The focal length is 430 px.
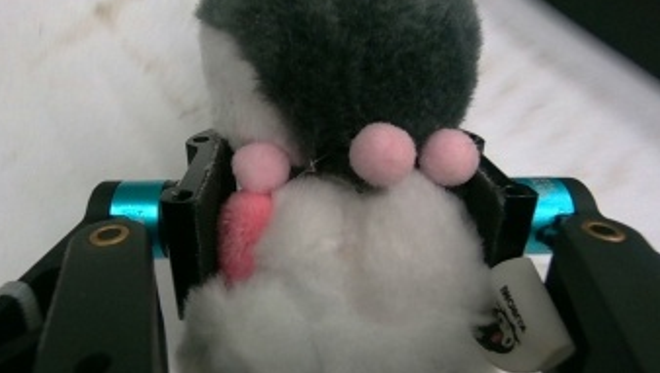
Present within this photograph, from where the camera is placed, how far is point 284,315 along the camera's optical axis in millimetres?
75

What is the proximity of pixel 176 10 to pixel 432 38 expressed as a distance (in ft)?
0.39

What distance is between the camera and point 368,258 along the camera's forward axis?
8.1cm

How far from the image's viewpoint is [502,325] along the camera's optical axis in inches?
3.06

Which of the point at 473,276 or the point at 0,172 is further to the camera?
the point at 0,172

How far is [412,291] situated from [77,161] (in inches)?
4.42

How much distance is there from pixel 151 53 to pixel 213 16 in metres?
0.08

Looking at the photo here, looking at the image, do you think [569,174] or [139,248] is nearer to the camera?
[139,248]

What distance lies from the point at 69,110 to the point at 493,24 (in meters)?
0.16

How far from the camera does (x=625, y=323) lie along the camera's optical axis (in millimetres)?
58

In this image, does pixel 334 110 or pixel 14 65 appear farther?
pixel 14 65

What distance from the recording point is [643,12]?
15.2cm

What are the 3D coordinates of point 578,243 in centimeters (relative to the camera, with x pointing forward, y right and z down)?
(7.3, 4.1, 0.9)

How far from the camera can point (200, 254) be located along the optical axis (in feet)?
0.26

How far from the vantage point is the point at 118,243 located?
69 mm

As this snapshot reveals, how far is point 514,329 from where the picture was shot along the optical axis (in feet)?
0.25

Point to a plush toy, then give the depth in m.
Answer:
(342, 182), 0.091 m

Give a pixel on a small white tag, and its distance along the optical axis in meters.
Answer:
(516, 329), 0.075 meters

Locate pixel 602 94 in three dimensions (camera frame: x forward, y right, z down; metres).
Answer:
(0.161, 0.098, -0.033)
